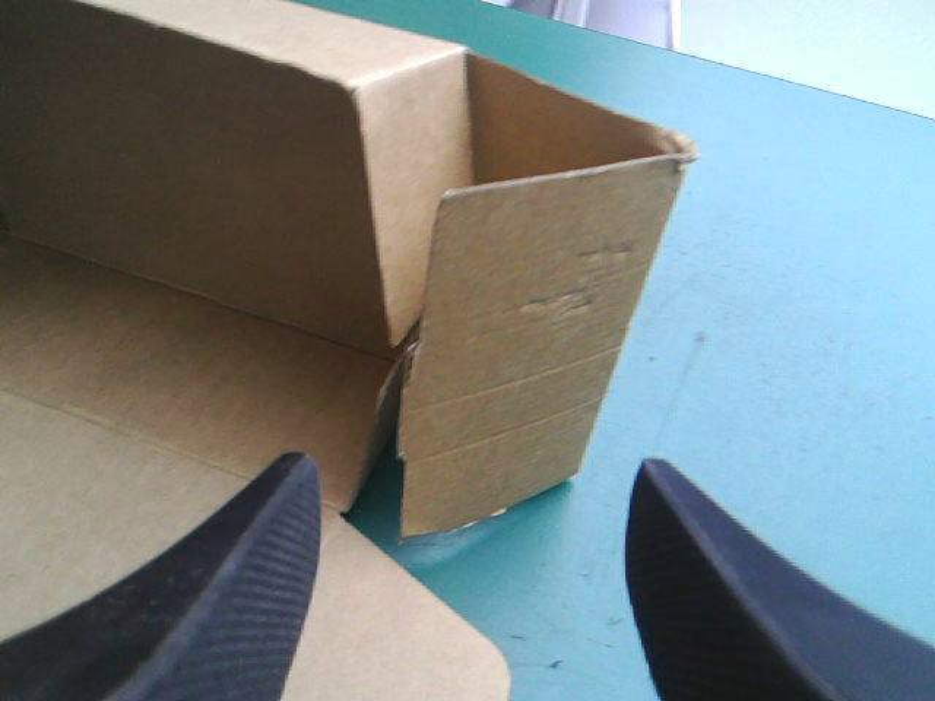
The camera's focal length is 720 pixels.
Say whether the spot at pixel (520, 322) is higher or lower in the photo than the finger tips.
In the photo, the spot at pixel (520, 322) appears higher than the finger tips.
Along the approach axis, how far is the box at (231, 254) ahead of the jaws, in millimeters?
Around 270 millimeters to go.
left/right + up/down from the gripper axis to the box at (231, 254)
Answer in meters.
Shift 0.128 meters left and 0.033 meters down.
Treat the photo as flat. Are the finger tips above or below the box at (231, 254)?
The finger tips appear below the box at (231, 254) in the photo.
